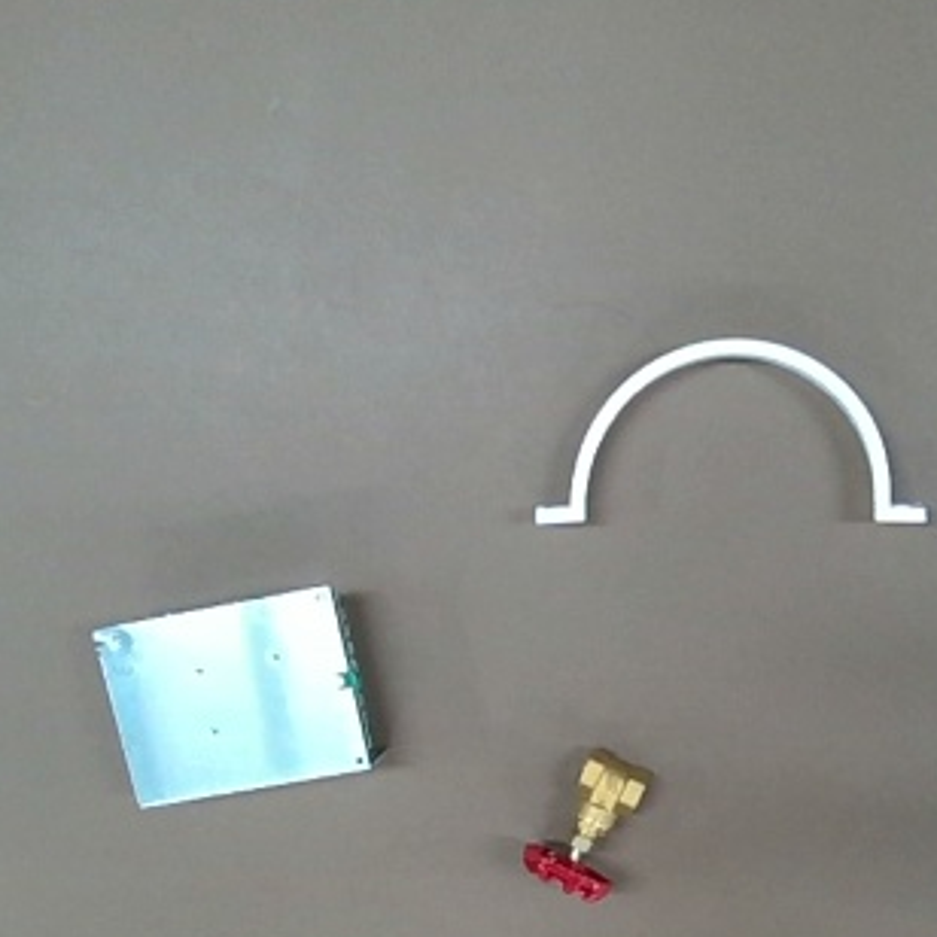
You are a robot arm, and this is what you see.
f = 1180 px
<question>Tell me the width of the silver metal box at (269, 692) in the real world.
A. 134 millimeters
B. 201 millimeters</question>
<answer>A.</answer>
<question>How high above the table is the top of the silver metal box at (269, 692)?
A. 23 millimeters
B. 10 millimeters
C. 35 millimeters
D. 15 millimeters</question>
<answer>C.</answer>
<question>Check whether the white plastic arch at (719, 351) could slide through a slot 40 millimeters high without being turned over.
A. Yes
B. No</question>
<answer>A.</answer>
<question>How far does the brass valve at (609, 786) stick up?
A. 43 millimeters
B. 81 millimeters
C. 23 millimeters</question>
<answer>C.</answer>
